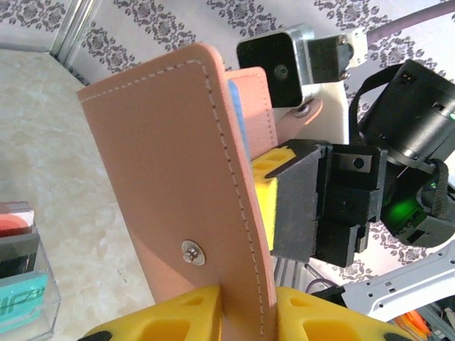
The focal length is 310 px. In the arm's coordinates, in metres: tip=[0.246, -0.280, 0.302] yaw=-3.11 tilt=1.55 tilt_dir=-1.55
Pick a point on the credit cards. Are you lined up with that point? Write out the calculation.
Credit cards: pixel (17, 258)
Spot straight below the gripper: below the picture
Offset right in the picture ≈ -0.099 m
Offset up in the picture ≈ 0.158 m
Picture right, in the arm's axes = (cos(yaw), sin(yaw)) = (cos(-3.11), sin(-3.11)) = (-1.000, -0.032)
Picture up, in the arm's axes = (-sin(yaw), cos(yaw)) = (0.032, -1.000)
Move = offset right × picture right + offset up × picture up = -0.099 × (-1.000, -0.032) + 0.158 × (0.032, -1.000) = (0.104, -0.155) m
Target = tip + move = (0.246, -0.280) + (0.104, -0.155) = (0.350, -0.435) m
Length of the move = √(0.104² + (-0.155)²) = 0.187 m
Lined up (within 0.02 m)? 0.187 ≥ 0.02, so no
